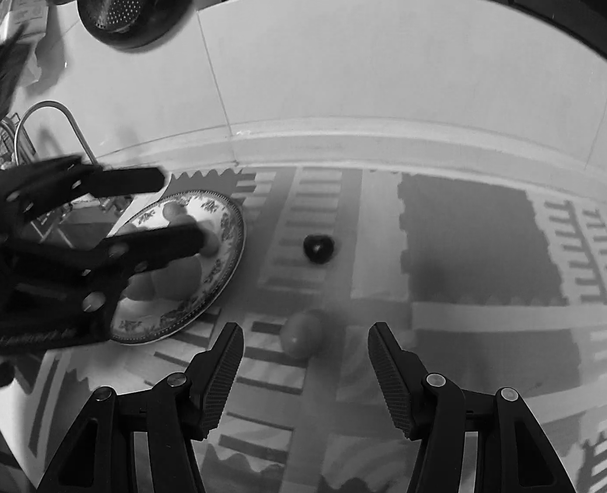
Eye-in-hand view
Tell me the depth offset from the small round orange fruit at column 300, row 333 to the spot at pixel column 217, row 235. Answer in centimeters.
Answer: 10 cm.
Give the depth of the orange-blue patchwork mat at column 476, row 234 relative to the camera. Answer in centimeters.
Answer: 24 cm.
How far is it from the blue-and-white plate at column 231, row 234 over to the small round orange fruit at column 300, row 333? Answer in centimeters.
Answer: 14 cm.
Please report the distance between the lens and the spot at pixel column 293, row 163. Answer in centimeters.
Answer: 37 cm.
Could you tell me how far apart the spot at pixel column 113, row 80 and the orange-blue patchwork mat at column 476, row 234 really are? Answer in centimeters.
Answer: 57 cm.
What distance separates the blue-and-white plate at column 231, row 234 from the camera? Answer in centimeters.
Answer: 27 cm.
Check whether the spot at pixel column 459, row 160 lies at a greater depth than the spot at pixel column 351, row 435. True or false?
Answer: True.
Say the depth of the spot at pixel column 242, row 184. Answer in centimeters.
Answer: 35 cm.
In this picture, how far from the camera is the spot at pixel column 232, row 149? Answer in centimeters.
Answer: 37 cm.
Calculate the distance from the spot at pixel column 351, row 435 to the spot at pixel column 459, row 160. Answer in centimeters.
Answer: 34 cm.
